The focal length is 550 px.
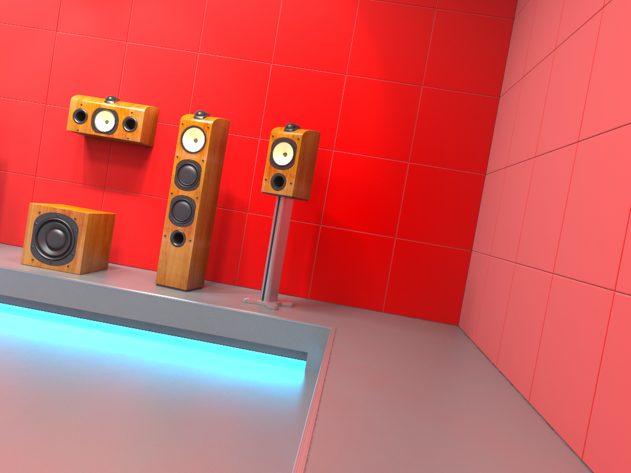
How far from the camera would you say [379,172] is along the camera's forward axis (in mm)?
3580

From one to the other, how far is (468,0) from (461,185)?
3.86ft

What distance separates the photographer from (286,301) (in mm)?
3275

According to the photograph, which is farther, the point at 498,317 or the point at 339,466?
the point at 498,317

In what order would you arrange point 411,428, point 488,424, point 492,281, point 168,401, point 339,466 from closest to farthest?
point 339,466 → point 411,428 → point 488,424 → point 168,401 → point 492,281

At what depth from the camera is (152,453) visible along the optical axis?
171cm

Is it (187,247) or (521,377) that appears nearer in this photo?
(521,377)

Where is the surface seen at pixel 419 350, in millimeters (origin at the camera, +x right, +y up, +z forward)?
(508, -556, 2659)

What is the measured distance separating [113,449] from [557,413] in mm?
1430

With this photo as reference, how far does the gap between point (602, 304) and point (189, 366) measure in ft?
5.95

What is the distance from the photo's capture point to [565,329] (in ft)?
6.08

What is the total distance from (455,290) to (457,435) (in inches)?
79.8

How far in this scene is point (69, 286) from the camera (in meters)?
2.95

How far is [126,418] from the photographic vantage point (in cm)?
193

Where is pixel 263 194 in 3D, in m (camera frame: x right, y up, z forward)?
(-0.35, 0.28, 3.65)

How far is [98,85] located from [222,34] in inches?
36.2

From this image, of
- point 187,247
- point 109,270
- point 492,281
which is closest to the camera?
point 492,281

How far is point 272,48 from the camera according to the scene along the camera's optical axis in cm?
361

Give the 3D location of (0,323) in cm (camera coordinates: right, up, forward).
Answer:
(-162, -44, 281)

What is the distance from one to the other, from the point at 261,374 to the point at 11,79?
2.76 metres

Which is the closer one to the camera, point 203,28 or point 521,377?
point 521,377

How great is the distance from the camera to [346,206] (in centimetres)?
361

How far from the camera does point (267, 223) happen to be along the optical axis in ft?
12.0
